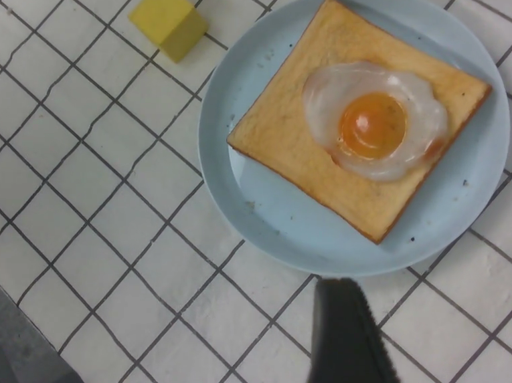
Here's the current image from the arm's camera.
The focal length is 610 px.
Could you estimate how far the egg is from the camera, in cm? 36.3
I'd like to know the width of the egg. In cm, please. 8.6
